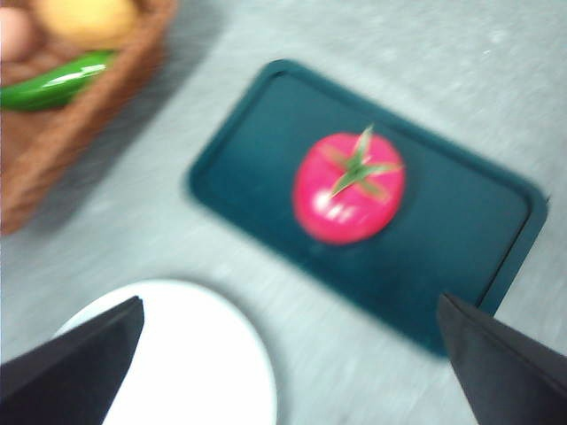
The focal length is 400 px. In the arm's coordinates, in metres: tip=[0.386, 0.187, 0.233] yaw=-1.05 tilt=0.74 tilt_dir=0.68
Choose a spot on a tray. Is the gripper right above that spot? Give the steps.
Tray: at (267, 150)
Spot straight below the gripper: (325, 339)
Gap right in the image ~ -0.047 m
Gap up in the image ~ 0.157 m
Image right, in the arm's axes = (cos(yaw), sin(yaw)) = (cos(-1.05), sin(-1.05)) = (0.498, -0.867)
Image up, in the arm's axes = (-sin(yaw), cos(yaw)) = (0.867, 0.498)
Move = gap right * image right + gap up * image up = -0.047 * (0.498, -0.867) + 0.157 * (0.867, 0.498) = (0.113, 0.119) m
Target = tip + move = (0.386, 0.187) + (0.113, 0.119) = (0.499, 0.306) m
Length of the move = sqrt(0.113**2 + 0.119**2) = 0.164 m
Lined up (within 0.02 m)? 0.164 >= 0.02, so no
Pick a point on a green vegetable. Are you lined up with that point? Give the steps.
Green vegetable: at (53, 81)
Spot straight below the gripper: (325, 339)
Gap right in the image ~ -0.223 m
Gap up in the image ~ 0.205 m
Image right, in the arm's axes = (cos(yaw), sin(yaw)) = (cos(-1.05), sin(-1.05)) = (0.498, -0.867)
Image up, in the arm's axes = (-sin(yaw), cos(yaw)) = (0.867, 0.498)
Move = gap right * image right + gap up * image up = -0.223 * (0.498, -0.867) + 0.205 * (0.867, 0.498) = (0.067, 0.295) m
Target = tip + move = (0.386, 0.187) + (0.067, 0.295) = (0.453, 0.482) m
Length of the move = sqrt(0.067**2 + 0.295**2) = 0.303 m
Lined up (within 0.02 m)? 0.303 >= 0.02, so no
